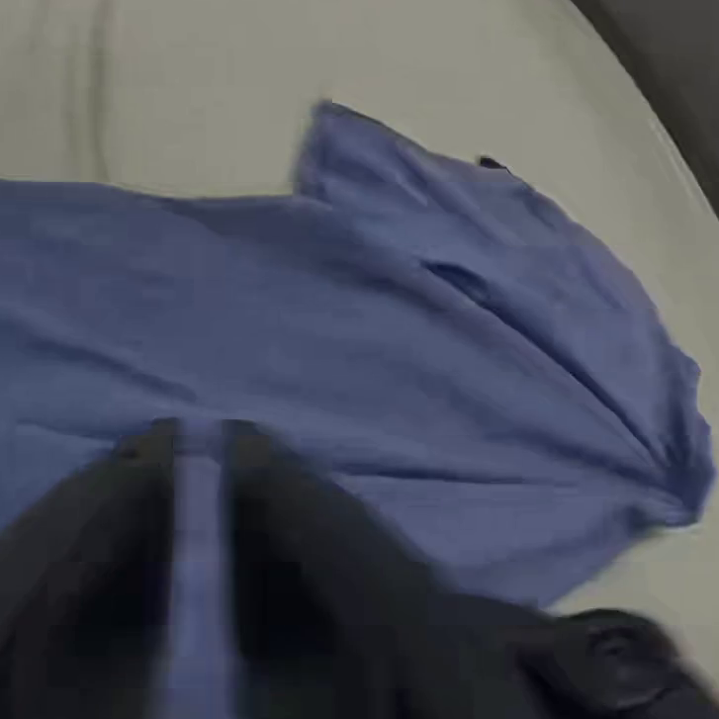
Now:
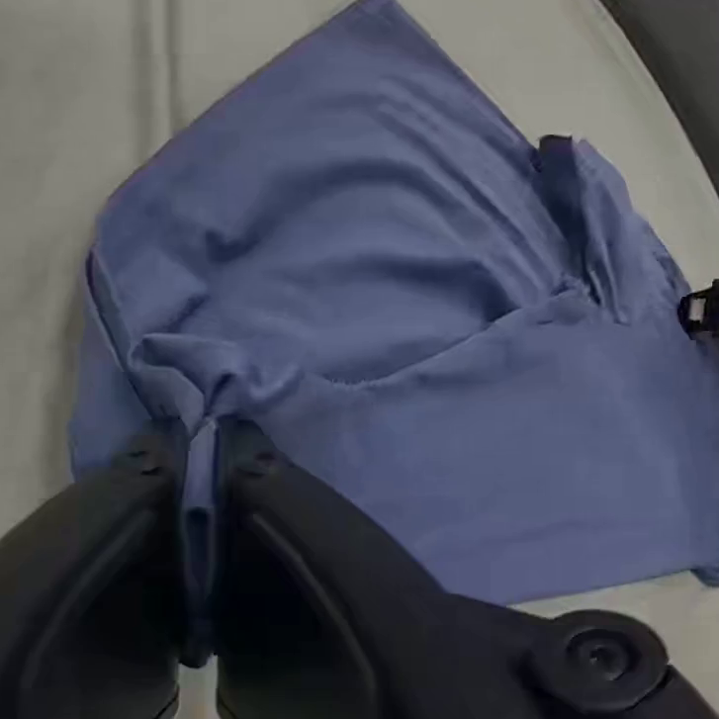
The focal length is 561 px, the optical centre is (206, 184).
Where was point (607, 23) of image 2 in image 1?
[564, 16]
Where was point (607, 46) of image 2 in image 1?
[559, 42]
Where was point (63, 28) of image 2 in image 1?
[24, 117]
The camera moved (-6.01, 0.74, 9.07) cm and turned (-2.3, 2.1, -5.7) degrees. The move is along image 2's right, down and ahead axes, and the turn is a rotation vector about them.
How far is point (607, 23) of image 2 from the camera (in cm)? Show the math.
Match in image 1: (564, 16)
Lens distortion: too large to triangulate
Depth ≈ 91.8 cm
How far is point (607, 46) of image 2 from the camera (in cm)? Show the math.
Match in image 1: (559, 42)
Lens distortion: too large to triangulate
Depth ≈ 79.0 cm
